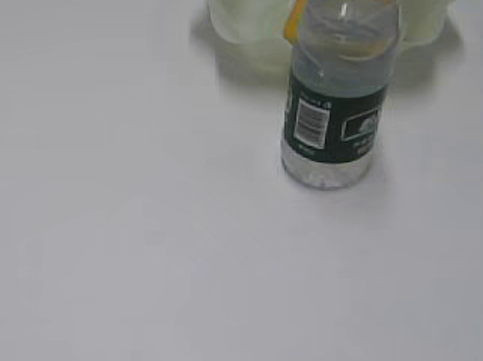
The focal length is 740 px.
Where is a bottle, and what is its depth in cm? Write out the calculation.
Position in the image: (343, 54)
Edge pixels: (297, 37), (396, 48)
Apparent span = √((396 − 297)² + (48 − 37)²) = 100 px
Real span ≈ 5.4 cm
Depth = focal length × real span / apparent span = 740 × 5.4 / 100 = 40.0 cm
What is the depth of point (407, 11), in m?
0.58
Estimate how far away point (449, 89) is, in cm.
54.0
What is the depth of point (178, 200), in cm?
47.0
